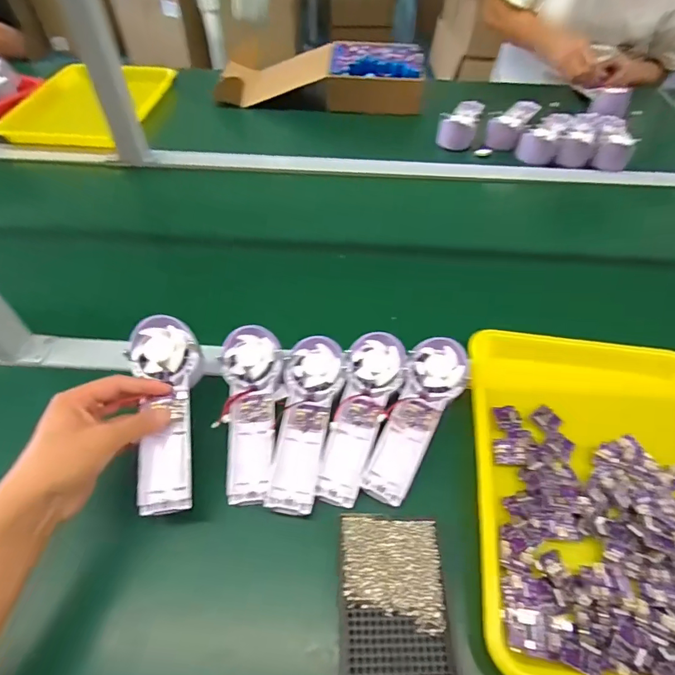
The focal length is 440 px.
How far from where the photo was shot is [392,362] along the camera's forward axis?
465mm

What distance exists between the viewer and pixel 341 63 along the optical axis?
0.929 m

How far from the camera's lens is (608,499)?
407mm

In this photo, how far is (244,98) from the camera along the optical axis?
905 millimetres

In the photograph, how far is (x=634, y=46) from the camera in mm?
1041

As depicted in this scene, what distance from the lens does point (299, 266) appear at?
42.35 inches

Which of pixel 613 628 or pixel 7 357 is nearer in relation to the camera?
pixel 613 628

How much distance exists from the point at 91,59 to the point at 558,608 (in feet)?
2.906

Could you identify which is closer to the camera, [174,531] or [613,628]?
[613,628]

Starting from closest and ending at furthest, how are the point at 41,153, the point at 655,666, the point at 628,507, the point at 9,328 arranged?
the point at 655,666
the point at 628,507
the point at 9,328
the point at 41,153

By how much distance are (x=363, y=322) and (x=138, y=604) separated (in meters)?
0.839

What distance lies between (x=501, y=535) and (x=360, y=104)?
0.874 m

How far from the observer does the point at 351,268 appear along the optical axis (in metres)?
1.123

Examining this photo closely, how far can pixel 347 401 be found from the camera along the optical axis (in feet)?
1.505

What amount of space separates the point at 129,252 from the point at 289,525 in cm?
59.9

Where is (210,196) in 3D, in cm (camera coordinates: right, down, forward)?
(-27.0, -29.9, 93.3)

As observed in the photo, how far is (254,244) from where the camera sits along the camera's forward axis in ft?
3.370

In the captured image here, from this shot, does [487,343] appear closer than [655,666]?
No

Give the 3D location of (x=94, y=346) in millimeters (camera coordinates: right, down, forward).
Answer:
(-313, 12, 567)

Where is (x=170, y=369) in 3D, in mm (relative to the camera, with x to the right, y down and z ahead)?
(-158, 30, 415)

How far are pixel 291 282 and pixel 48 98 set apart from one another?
63.6 cm

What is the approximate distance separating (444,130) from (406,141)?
0.258 m

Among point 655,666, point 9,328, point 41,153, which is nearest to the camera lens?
point 655,666
